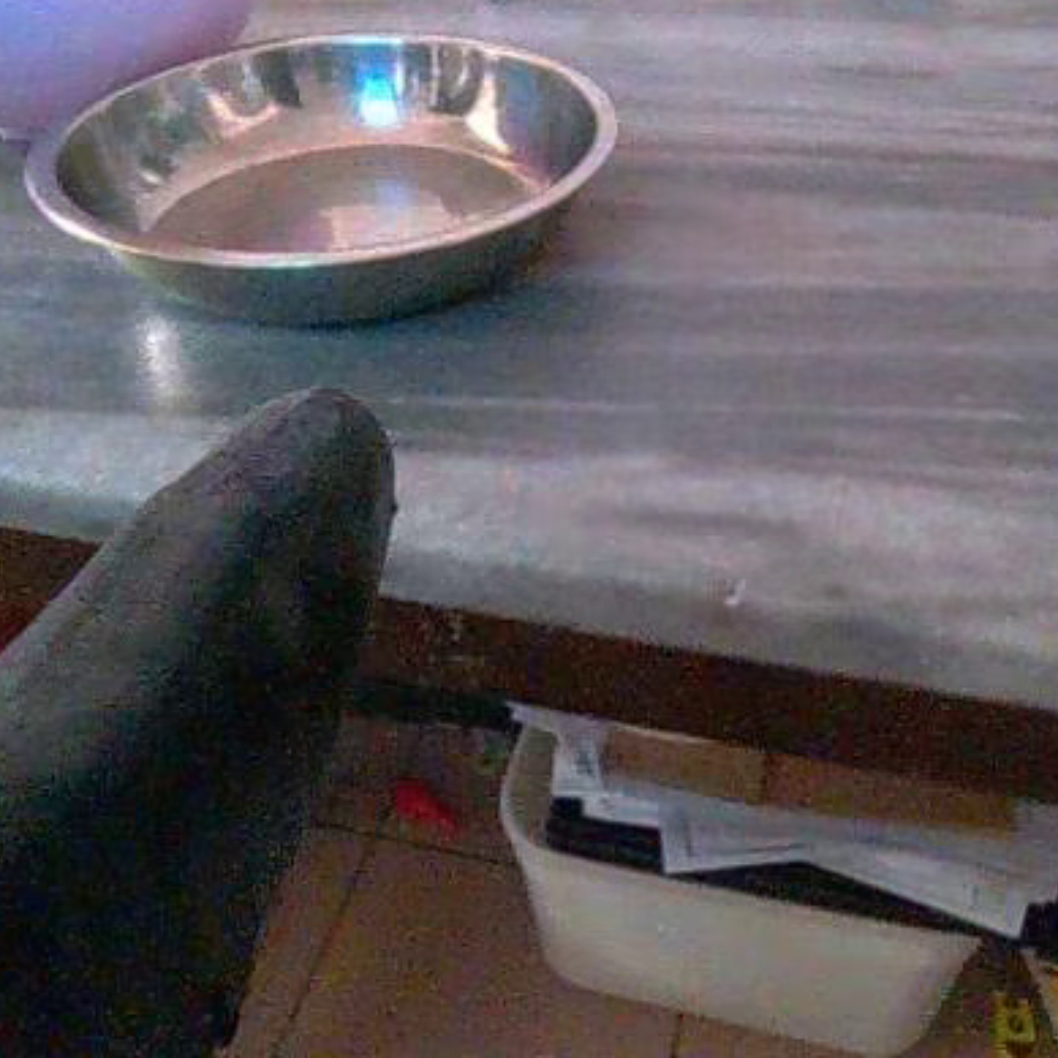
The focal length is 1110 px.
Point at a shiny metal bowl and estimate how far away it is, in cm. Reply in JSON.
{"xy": [305, 180], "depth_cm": 31.3}
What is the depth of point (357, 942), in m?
0.87
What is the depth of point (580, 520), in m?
0.22
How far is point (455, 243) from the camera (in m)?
0.24
